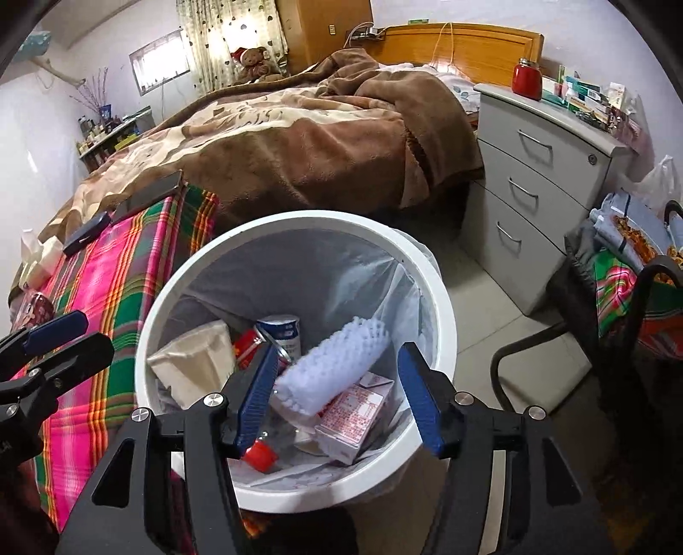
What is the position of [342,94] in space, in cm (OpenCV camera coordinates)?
(3.1, -70.0, 79.4)

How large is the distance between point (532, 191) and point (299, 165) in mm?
559

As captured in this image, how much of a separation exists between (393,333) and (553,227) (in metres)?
0.54

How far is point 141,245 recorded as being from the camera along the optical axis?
10.61 inches

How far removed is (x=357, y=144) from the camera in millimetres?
563

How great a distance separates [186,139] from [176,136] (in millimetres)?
136

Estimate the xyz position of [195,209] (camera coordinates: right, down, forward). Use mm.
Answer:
(-247, -132, 408)

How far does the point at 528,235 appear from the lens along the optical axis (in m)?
0.54

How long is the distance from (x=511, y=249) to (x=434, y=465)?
595 mm

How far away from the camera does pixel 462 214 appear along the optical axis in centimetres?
80.7

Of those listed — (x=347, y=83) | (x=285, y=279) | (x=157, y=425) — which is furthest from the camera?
(x=347, y=83)

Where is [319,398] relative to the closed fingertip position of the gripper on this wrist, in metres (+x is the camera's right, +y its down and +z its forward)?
(-0.012, 0.044, 0.044)

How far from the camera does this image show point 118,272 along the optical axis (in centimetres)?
24.7

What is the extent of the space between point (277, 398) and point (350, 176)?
1.718ft

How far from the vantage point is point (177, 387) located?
16.2cm

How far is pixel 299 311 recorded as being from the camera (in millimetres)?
283

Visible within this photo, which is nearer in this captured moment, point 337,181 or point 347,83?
point 337,181

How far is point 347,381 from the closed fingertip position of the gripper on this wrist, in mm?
66

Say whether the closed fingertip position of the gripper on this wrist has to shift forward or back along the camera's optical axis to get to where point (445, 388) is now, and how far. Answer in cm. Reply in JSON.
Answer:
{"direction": "back", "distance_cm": 5.0}

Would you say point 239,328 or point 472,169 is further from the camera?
point 472,169

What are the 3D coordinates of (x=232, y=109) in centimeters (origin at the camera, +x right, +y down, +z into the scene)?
(-46.8, -80.0, 94.4)

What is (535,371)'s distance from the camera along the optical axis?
1.772 feet

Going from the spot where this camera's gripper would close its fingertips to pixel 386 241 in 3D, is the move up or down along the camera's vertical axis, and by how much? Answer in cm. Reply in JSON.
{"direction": "up", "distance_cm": 6.9}

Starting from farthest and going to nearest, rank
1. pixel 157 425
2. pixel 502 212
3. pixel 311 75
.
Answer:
1. pixel 311 75
2. pixel 502 212
3. pixel 157 425

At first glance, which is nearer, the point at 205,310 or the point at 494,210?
the point at 205,310

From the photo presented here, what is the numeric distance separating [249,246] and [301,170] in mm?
381

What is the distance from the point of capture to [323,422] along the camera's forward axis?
174 millimetres
